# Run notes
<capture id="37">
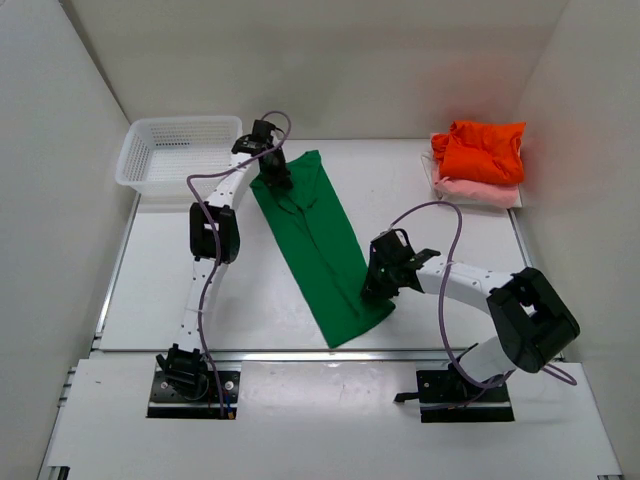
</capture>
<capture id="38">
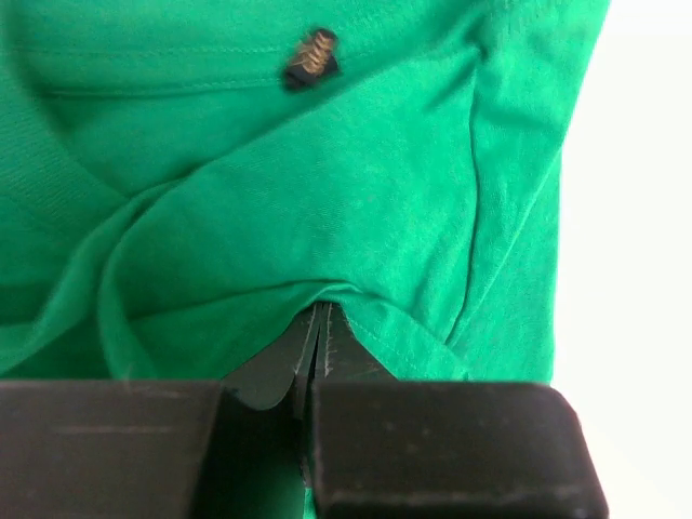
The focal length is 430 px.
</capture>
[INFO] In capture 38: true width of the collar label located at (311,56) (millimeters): 12
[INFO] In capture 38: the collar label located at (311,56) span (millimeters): 21
